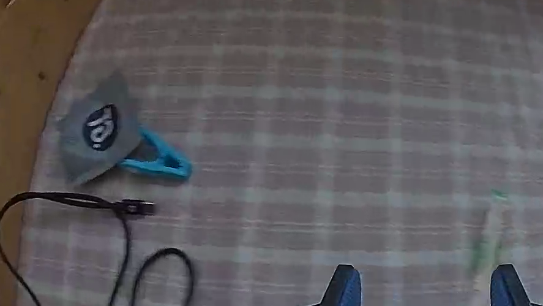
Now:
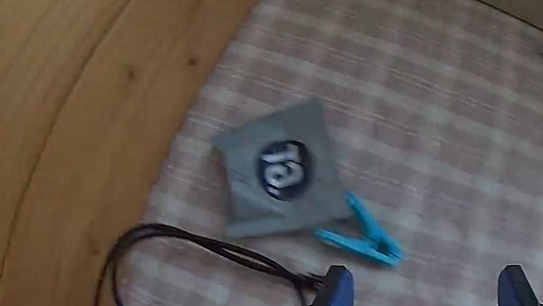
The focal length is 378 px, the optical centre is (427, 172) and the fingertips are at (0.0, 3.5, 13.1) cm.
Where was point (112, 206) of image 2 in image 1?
out of view
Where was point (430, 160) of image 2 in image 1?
[213, 87]
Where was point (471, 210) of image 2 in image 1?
[251, 116]
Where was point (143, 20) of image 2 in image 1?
out of view
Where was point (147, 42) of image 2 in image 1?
[5, 70]
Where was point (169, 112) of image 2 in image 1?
[30, 115]
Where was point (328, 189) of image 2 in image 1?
[129, 130]
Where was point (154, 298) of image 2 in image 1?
[36, 259]
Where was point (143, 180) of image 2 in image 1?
[21, 170]
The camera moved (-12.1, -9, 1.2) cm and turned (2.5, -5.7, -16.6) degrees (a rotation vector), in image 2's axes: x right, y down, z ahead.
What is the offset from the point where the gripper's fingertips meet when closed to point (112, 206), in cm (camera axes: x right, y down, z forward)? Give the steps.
Same point in image 1: out of view, so can't triangulate
Depth by eye ≈ 16.3 cm
Right of the camera ≈ -18.3 cm
Down from the camera ≈ 1.9 cm
Offset = (right, down, depth) − fingertips = (-18.3, 1.9, 16.3) − (0.0, 3.5, 13.1) = (-18.3, -1.6, 3.2) cm
If I closed now, would that point be between the fingertips? no
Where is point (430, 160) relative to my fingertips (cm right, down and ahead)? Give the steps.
Same point in image 1: (213, 87)
Lens distortion: too large to triangulate
Depth by eye ≈ 26.8 cm
Right of the camera = (x − centre x) × depth ÷ focal length = (430 − 427) × 26.8 ÷ 378 = 0.2 cm
Down from the camera = (y − centre y) × depth ÷ focal length = (160 − 172) × 26.8 ÷ 378 = -0.9 cm
Offset = (right, down, depth) − fingertips = (0.2, -0.9, 26.8) − (0.0, 3.5, 13.1) = (0.2, -4.4, 13.7) cm
If I closed now, would that point be between the fingertips? no
